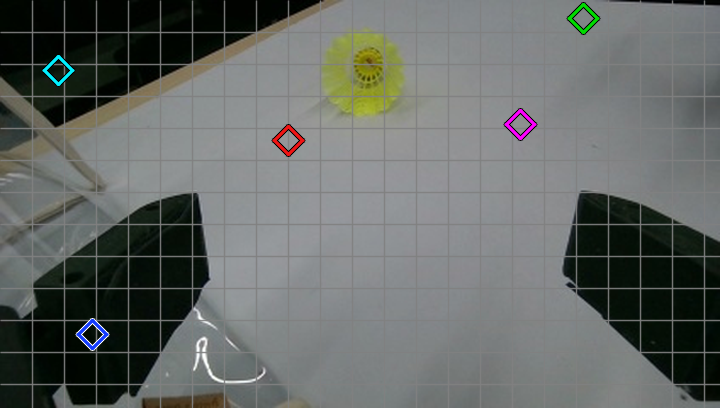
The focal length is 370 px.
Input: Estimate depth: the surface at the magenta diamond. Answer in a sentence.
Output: It's roughly 27.0 centimeters from the lens.
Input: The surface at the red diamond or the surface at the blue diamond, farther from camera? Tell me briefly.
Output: Farther: the surface at the red diamond
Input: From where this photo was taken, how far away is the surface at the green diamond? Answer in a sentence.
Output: The surface at the green diamond sits about 39.2 centimeters away.
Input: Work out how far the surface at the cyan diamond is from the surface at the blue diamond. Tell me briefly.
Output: Close to 171.4 centimeters.
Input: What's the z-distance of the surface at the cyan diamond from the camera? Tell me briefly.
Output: 132.0 centimeters.
